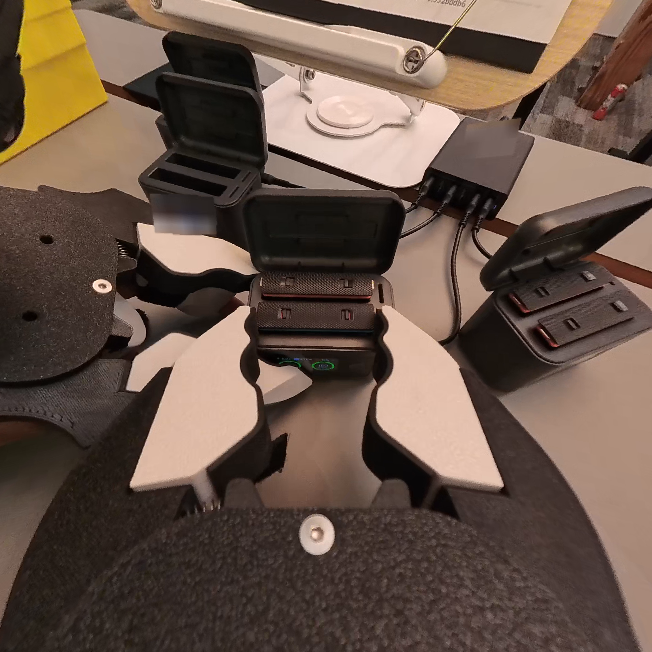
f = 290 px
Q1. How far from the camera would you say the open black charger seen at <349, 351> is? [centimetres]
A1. 14.0 cm

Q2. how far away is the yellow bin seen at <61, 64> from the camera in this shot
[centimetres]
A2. 28.2 cm

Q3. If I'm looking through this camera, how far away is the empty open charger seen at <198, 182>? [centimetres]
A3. 20.0 cm

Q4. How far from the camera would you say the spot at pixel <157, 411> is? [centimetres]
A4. 7.5 cm

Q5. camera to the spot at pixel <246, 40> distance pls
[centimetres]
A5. 20.7 cm

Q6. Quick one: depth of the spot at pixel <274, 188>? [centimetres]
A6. 13.2 cm

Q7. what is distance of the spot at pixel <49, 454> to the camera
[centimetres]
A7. 15.4 cm

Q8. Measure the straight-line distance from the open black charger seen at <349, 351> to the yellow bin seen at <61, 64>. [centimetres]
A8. 40.7 cm

